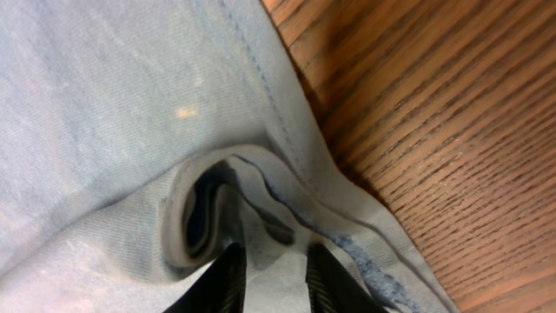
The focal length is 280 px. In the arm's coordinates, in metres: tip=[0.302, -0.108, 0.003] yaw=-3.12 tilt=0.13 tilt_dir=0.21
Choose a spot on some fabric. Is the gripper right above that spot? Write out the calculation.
Fabric: at (167, 163)
Going straight down, the gripper lands at: (276, 250)
Error right in the picture ≈ -0.039 m
Error up in the picture ≈ 0.028 m
Picture right, in the arm's axes = (cos(yaw), sin(yaw)) = (cos(-3.12), sin(-3.12)) = (-1.000, -0.022)
Picture up, in the arm's axes = (-sin(yaw), cos(yaw)) = (0.022, -1.000)
Move = error right · picture right + error up · picture up = -0.039 · (-1.000, -0.022) + 0.028 · (0.022, -1.000) = (0.040, -0.027) m
Goal = tip + move = (0.302, -0.108) + (0.040, -0.027) = (0.342, -0.135) m
Distance to move = √(0.040² + (-0.027)²) = 0.048 m
Lined up (within 0.02 m)? 0.048 ≥ 0.02, so no
